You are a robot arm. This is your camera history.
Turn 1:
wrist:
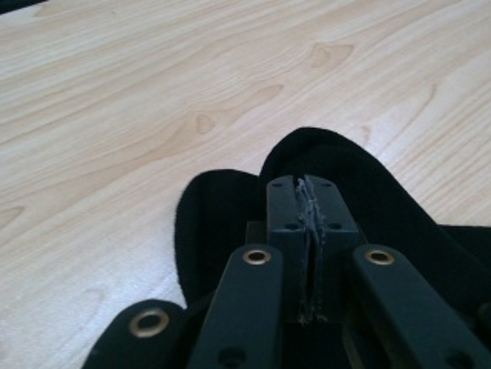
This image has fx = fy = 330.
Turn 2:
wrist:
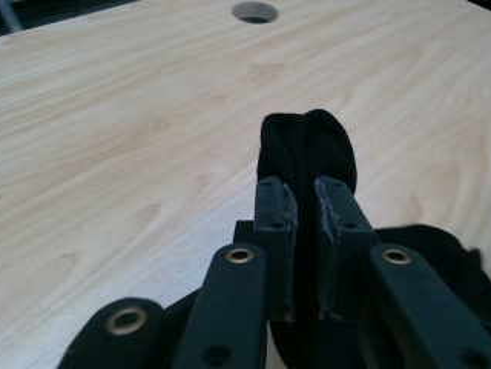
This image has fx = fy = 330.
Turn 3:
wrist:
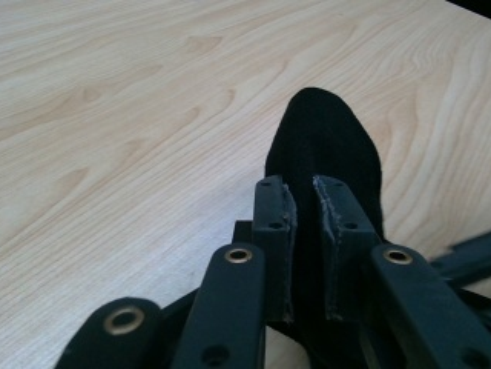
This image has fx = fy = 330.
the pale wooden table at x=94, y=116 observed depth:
8.8 inches.
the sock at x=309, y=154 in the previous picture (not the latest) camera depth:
4.8 inches.
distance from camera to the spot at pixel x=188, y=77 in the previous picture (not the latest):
11.0 inches.
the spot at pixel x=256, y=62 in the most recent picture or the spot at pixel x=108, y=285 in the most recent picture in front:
The spot at pixel x=108, y=285 in the most recent picture.
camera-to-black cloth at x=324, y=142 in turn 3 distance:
5.6 inches.
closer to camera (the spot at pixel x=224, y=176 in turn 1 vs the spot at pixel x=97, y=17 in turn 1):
The spot at pixel x=224, y=176 in turn 1.
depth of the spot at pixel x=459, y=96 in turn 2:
11.0 inches.
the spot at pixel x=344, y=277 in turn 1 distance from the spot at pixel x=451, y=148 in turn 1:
6.1 inches.
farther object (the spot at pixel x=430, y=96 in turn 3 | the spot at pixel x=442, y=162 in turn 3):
The spot at pixel x=430, y=96 in turn 3.
